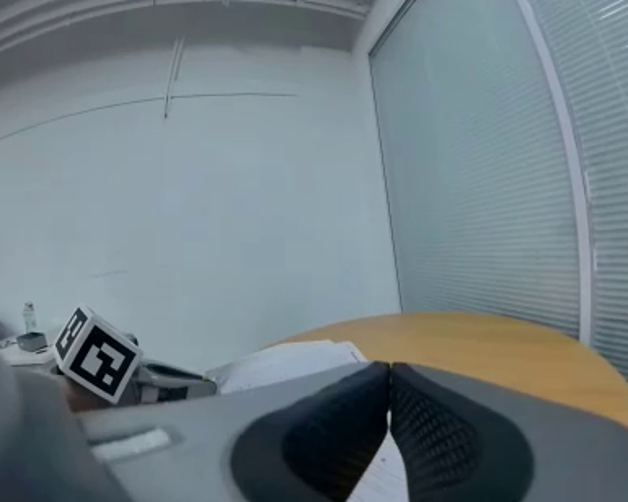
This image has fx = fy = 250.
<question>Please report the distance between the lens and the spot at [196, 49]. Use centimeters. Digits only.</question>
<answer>160.6</answer>
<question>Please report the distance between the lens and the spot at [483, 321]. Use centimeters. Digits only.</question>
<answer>67.2</answer>
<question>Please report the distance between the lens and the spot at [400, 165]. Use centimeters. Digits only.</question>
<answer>130.8</answer>
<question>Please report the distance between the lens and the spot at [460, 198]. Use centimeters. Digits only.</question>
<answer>88.1</answer>
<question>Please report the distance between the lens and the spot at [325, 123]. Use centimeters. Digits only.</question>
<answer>172.1</answer>
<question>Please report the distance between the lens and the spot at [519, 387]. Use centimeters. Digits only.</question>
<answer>33.0</answer>
